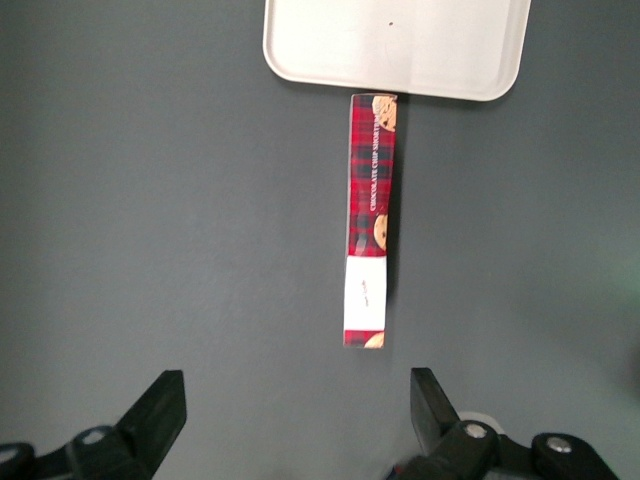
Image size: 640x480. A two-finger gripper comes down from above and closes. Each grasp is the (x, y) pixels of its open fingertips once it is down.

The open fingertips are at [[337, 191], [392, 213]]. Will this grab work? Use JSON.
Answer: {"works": true}

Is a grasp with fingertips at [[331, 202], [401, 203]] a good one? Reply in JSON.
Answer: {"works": true}

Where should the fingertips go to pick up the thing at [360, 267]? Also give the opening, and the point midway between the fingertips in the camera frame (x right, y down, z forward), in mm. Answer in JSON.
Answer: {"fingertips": [[334, 224], [392, 225]], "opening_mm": 57, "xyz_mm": [40, -20, 378]}

